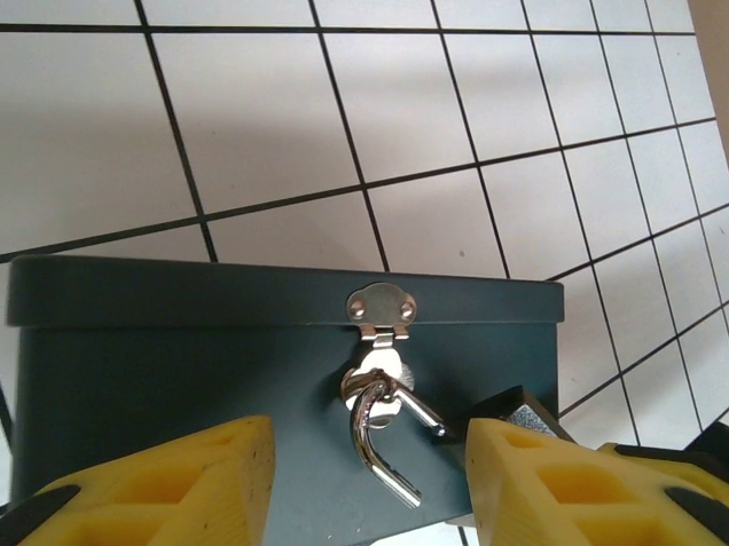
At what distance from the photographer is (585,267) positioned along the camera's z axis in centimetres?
37.9

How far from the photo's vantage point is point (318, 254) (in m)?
0.262

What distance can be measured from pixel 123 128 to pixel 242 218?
0.070m

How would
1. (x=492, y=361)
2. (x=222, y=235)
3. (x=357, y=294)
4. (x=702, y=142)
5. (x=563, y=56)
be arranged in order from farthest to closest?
(x=702, y=142) → (x=563, y=56) → (x=222, y=235) → (x=492, y=361) → (x=357, y=294)

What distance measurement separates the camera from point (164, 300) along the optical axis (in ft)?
0.331

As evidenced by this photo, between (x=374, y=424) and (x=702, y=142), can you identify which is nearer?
(x=374, y=424)

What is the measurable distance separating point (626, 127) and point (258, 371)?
0.454 metres

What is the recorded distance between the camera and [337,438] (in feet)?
0.393

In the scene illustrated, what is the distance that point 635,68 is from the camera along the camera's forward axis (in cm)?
45.1

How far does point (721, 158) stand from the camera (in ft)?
1.715

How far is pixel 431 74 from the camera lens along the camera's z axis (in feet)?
1.044

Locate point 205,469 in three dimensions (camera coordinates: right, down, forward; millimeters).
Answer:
(-24, 30, 69)

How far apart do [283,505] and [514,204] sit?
11.43 inches

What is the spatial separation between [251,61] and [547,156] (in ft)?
0.799

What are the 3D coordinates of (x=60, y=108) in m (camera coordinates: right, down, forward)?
(-0.140, -0.076, 0.206)

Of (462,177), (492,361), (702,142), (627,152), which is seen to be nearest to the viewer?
(492,361)

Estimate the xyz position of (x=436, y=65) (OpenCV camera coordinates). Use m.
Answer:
(0.051, -0.147, 0.321)

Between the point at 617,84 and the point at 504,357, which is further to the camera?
the point at 617,84

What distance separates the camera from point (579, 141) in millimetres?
393

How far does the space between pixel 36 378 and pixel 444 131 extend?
285 millimetres

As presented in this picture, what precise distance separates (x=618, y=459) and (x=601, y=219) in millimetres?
374

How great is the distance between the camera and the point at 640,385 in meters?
0.400
